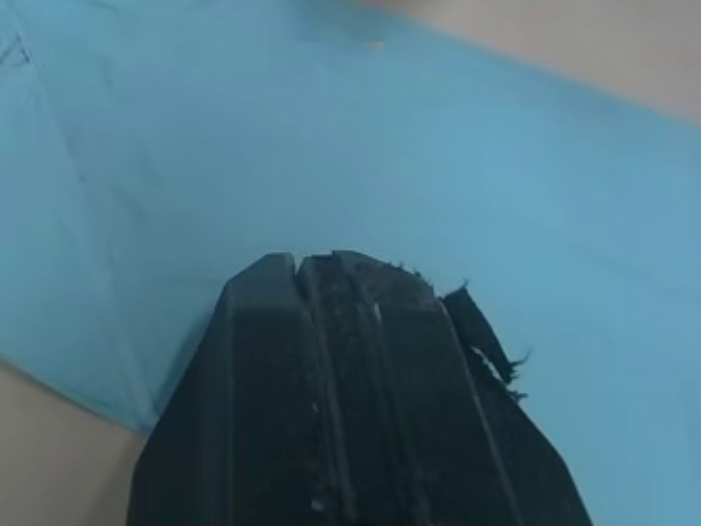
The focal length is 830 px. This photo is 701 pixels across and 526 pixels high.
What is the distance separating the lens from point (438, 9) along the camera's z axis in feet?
0.402

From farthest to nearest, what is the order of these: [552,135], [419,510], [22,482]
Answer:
1. [552,135]
2. [22,482]
3. [419,510]

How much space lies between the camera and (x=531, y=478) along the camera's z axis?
66mm

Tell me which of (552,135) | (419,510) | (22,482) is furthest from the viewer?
(552,135)

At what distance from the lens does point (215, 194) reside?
0.100m

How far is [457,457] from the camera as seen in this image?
6.3 centimetres

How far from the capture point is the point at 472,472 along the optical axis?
63mm

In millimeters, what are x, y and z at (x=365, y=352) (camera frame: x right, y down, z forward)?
(1, 7, 69)

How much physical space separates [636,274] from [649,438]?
0.021 metres

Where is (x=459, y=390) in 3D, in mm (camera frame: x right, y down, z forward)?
(8, 10, 68)

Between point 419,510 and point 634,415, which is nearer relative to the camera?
point 419,510

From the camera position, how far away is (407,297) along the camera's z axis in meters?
0.077

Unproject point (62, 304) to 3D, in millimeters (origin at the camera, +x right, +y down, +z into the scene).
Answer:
(-32, 5, 90)

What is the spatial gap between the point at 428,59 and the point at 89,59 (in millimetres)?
47

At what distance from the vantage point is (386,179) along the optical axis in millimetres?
107

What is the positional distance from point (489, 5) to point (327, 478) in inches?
3.43

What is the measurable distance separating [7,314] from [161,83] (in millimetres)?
37

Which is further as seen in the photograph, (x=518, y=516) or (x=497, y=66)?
(x=497, y=66)

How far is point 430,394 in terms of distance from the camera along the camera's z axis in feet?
0.220

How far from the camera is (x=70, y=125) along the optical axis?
10.1 cm

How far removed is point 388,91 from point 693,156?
0.043m

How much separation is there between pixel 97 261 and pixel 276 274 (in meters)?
0.025

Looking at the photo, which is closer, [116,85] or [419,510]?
[419,510]
